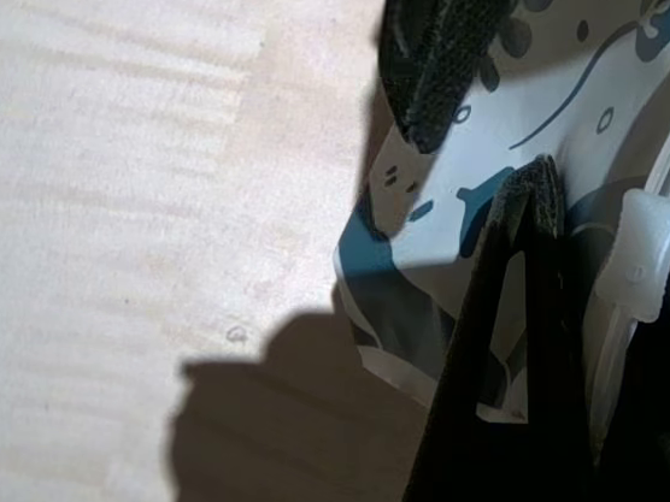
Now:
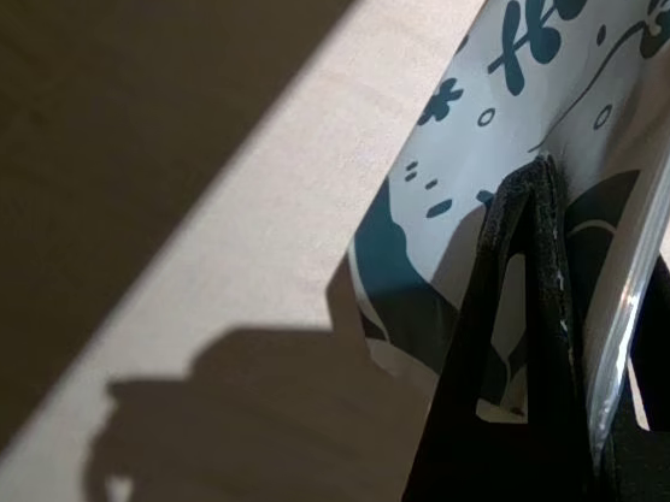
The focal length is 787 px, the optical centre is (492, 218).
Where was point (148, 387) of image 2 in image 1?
out of view
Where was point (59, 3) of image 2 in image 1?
out of view
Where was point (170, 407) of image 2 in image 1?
out of view
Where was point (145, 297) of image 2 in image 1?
out of view
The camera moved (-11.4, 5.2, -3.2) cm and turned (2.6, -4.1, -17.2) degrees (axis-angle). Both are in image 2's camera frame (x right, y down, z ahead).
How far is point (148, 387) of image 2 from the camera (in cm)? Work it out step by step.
Same point in image 1: out of view, so can't triangulate
Estimated depth ~ 20.6 cm
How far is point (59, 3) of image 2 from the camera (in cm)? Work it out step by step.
Same point in image 1: out of view, so can't triangulate
Estimated depth ~ 21.8 cm
